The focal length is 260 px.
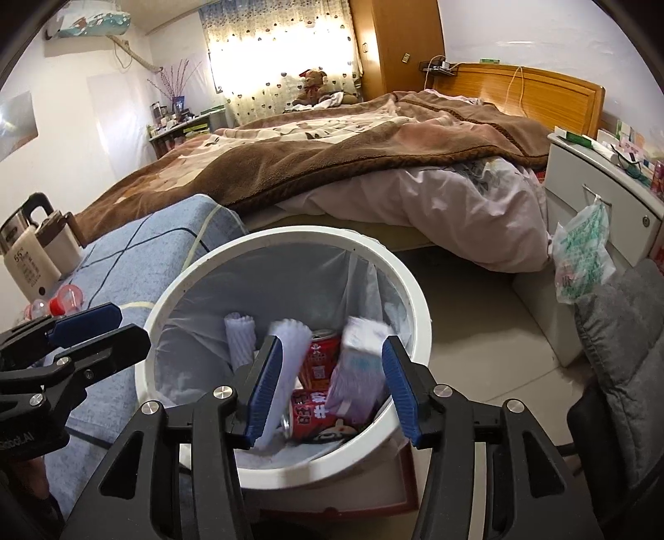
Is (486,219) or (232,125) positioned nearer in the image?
(486,219)

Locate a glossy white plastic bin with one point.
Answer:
(286, 461)

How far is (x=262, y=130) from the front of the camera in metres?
1.182

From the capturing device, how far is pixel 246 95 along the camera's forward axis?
2.001 m

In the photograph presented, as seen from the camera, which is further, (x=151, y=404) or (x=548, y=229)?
(x=548, y=229)

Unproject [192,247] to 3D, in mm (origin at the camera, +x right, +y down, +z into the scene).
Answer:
(-197, -46, 327)

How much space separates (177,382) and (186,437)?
0.162 metres

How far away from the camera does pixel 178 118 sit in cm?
188.4

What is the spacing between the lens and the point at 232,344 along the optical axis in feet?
0.859

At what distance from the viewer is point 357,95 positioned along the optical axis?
205.2cm

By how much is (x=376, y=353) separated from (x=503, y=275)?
35.78 inches

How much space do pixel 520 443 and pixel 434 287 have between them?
84.8 centimetres

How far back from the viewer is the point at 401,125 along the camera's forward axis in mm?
714

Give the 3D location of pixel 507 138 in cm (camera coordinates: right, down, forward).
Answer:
(56.8, -45.5, 57.9)

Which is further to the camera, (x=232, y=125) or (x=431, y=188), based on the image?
(x=232, y=125)

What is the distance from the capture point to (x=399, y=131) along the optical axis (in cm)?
69.3

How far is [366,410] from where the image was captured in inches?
7.89

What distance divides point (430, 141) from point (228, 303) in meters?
0.642
